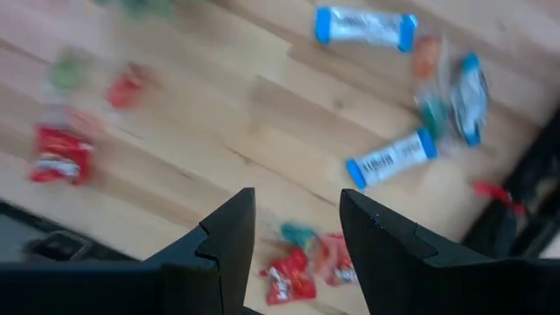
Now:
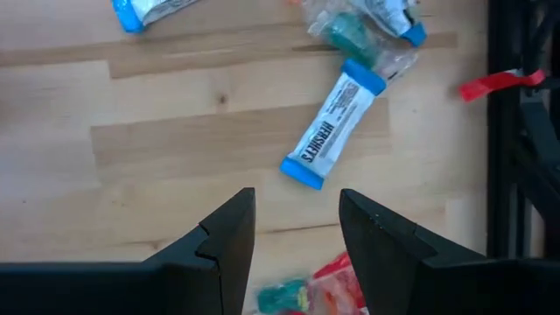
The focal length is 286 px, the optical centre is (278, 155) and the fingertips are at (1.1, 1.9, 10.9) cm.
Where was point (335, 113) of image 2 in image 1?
[398, 153]
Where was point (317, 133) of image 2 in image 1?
[380, 157]
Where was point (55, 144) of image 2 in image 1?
[232, 72]
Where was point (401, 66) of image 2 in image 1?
[452, 150]
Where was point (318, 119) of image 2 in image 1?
[386, 150]
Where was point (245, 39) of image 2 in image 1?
[375, 80]
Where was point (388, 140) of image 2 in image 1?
[417, 187]
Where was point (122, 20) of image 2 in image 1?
[317, 29]
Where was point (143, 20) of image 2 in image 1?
[331, 37]
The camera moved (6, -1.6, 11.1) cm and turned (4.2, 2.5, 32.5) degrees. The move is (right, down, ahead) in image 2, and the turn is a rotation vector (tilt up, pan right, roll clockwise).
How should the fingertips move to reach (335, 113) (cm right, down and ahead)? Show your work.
In image 1: (398, 153)
Lens distortion: small
Without the rotation = (398, 153) rotated by (-4.2, -2.5, -32.5) degrees = (370, 113)
Shift in x = 370 - 335 = 35 px
Pixels from centre = 370 - 278 = 92 px
Depth = (focal length × move right - pixels from centre × move ahead) / shift = (286 × 6 - 92 × 11.1) / 35 = (1716 - 1021.2) / 35 = 694.8 / 35 = 19.9 cm
Right of the camera = (x - centre x) × depth / focal length = (335 - 278) × 19.9 / 286 = 4.0 cm
Down from the camera = (y - centre y) × depth / focal length = (113 - 155) × 19.9 / 286 = -2.9 cm
Offset = (right, down, depth) - fingertips = (4.0, -2.9, 19.9) - (1.1, 1.9, 10.9) = (2.9, -4.8, 9.0) cm
Between the fingers? no
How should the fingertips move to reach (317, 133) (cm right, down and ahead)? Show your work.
In image 1: (380, 157)
Lens distortion: small
Without the rotation = (380, 157) rotated by (-4.2, -2.5, -32.5) degrees = (358, 126)
Shift in x = 358 - 317 = 41 px
Pixels from centre = 358 - 278 = 80 px
Depth = (focal length × move right - pixels from centre × move ahead) / shift = (286 × 6 - 80 × 11.1) / 41 = (1716 - 888) / 41 = 828 / 41 = 20.2 cm
Right of the camera = (x - centre x) × depth / focal length = (317 - 278) × 20.2 / 286 = 2.8 cm
Down from the camera = (y - centre y) × depth / focal length = (133 - 155) × 20.2 / 286 = -1.6 cm
Offset = (right, down, depth) - fingertips = (2.8, -1.6, 20.2) - (1.1, 1.9, 10.9) = (1.7, -3.5, 9.3) cm
Between the fingers? no
